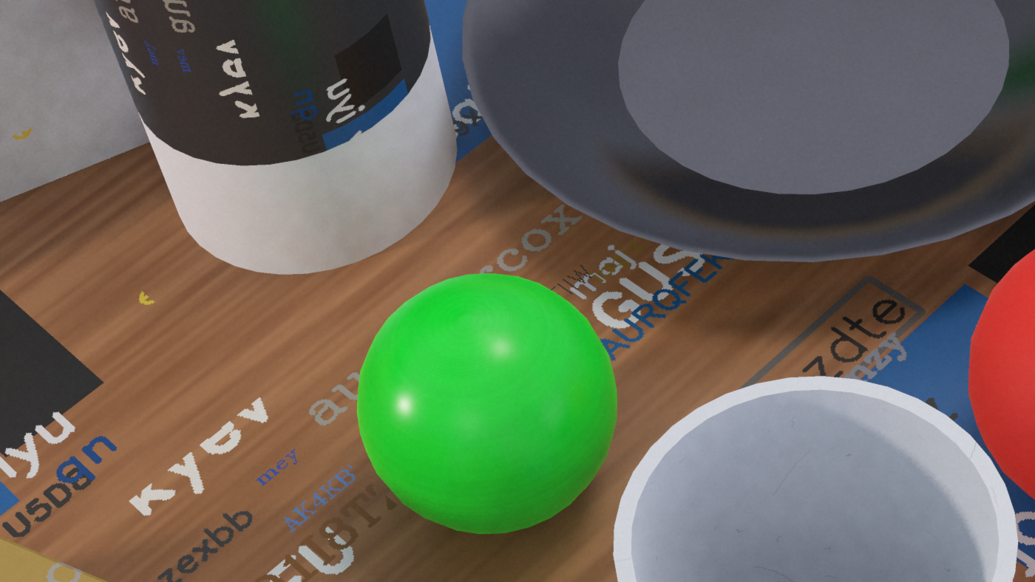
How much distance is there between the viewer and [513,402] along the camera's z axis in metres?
0.43

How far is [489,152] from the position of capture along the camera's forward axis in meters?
0.55

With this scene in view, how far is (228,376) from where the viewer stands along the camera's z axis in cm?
50.9

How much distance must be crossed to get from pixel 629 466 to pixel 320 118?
4.29 inches

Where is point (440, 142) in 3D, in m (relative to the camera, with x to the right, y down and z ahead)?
(-0.019, -0.038, 0.530)

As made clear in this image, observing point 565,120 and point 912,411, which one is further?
point 565,120

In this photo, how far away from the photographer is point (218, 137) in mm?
492

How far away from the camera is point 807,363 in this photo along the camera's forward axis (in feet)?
1.59

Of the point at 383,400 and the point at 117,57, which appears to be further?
the point at 117,57

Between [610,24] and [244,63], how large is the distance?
127 millimetres

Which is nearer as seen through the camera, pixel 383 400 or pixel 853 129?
pixel 383 400

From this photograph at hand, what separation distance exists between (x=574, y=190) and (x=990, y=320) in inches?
4.51

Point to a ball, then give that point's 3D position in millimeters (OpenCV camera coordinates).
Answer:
(487, 403), at (-6, 23, 427)

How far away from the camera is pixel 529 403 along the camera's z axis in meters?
0.43

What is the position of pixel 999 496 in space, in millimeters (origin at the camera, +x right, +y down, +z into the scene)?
(80, 34, 346)

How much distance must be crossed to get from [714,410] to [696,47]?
0.21m

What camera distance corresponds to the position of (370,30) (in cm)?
48.3

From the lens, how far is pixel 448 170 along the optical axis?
0.54 metres
